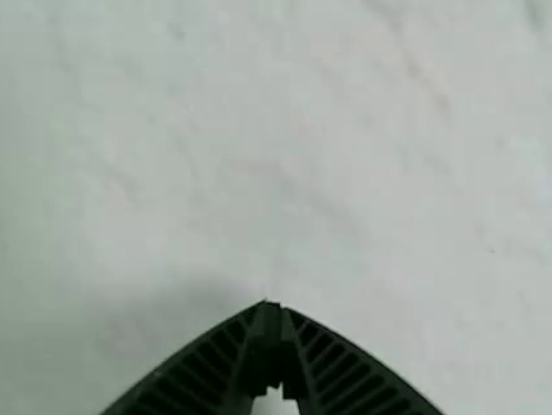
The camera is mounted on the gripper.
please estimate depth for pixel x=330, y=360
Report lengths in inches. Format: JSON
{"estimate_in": 4.3}
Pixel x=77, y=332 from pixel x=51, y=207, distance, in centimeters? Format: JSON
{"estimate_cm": 3.2}
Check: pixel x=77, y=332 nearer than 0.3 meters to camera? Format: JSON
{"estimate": true}
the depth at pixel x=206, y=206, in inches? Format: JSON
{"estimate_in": 5.7}
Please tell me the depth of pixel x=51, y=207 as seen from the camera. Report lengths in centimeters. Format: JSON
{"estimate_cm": 14.8}
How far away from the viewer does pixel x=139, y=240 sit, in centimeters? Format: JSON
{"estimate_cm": 14.4}
